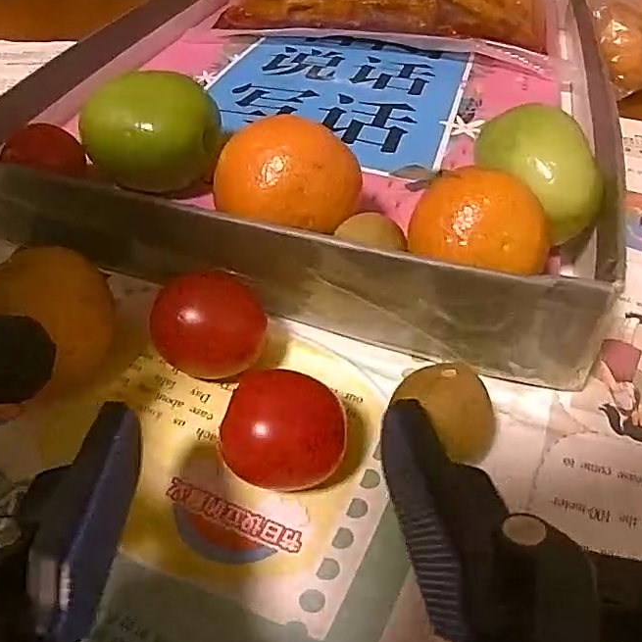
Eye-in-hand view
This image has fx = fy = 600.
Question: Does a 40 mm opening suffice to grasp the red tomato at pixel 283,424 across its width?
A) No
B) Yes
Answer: B

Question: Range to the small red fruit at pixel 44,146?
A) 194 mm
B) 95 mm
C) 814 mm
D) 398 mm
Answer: A

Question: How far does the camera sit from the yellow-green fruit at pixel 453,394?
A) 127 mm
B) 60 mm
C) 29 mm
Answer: A

